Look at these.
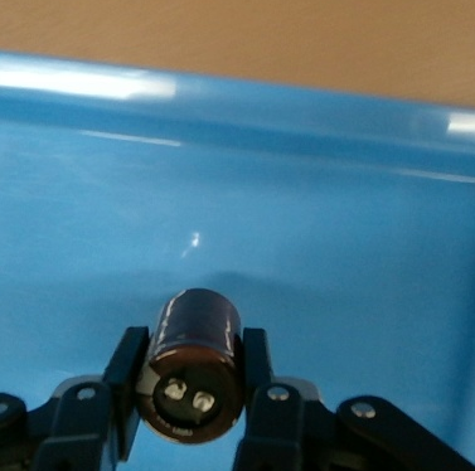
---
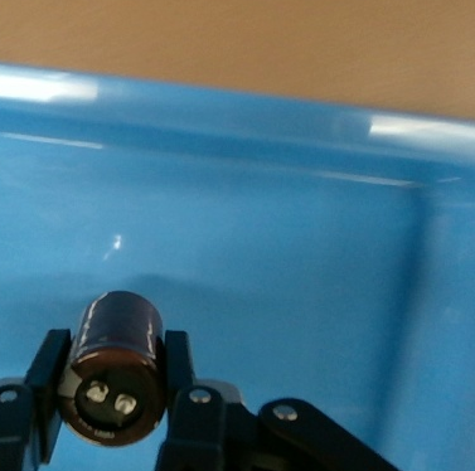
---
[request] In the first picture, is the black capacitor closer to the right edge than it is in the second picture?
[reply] yes
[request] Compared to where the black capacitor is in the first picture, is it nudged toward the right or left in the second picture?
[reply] left
